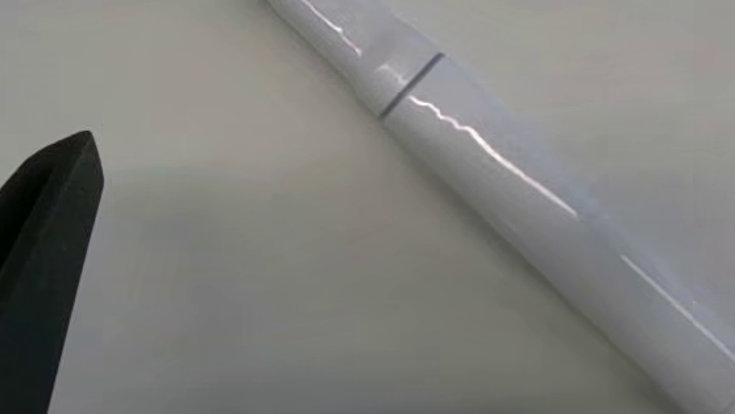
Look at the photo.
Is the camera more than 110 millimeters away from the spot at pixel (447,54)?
yes
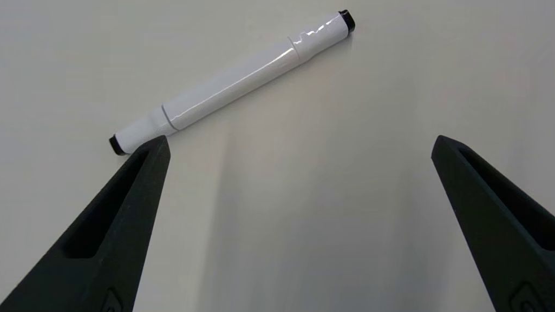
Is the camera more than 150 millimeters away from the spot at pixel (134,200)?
no
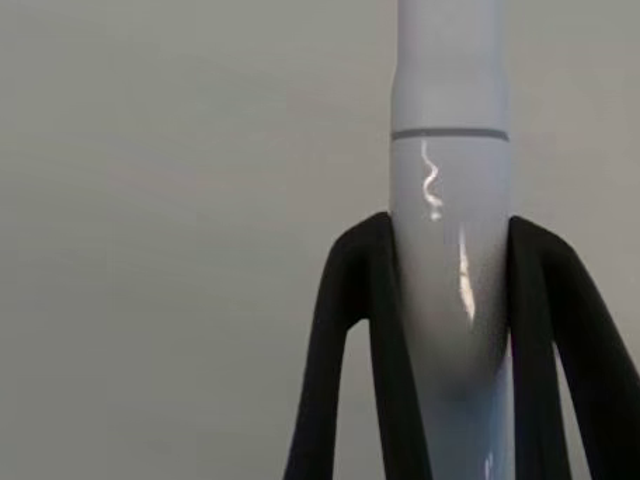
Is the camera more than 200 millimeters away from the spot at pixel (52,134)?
yes
